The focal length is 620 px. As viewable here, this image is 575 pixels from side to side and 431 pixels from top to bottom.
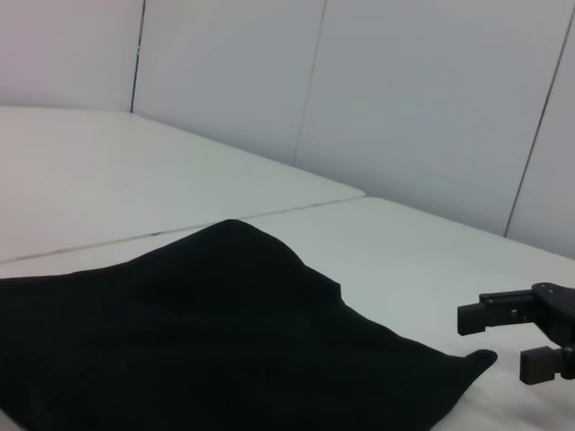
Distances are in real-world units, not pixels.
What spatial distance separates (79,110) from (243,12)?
1.136 feet

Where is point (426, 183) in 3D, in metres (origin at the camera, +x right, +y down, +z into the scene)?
(0.206, -0.047, 0.925)

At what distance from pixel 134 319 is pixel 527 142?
2.077 feet

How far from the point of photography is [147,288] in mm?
434

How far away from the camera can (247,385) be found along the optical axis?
356mm

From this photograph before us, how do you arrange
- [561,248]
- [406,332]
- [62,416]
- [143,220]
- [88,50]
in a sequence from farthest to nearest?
[88,50], [561,248], [143,220], [406,332], [62,416]

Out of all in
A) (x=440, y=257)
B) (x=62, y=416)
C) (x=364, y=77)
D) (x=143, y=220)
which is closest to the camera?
(x=62, y=416)

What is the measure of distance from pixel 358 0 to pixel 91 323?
2.353 ft

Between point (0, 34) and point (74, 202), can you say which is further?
point (0, 34)

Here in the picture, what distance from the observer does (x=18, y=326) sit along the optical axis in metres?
0.366

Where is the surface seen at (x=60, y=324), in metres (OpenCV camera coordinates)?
(-0.138, 0.067, 0.379)

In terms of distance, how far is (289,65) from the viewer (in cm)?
102.1

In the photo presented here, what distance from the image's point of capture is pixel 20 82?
1.040 meters

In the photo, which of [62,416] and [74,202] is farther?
[74,202]

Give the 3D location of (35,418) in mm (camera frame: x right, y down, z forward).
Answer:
(-121, 98, 299)

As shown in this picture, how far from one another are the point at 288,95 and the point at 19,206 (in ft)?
1.786

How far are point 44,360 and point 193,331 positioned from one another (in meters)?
0.094

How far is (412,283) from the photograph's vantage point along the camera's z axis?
1.972ft

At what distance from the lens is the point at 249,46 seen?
41.61 inches

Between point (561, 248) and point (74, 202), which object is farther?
point (561, 248)

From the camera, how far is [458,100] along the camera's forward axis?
2.898ft

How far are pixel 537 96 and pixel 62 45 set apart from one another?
0.765 m

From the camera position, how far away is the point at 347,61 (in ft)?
3.168
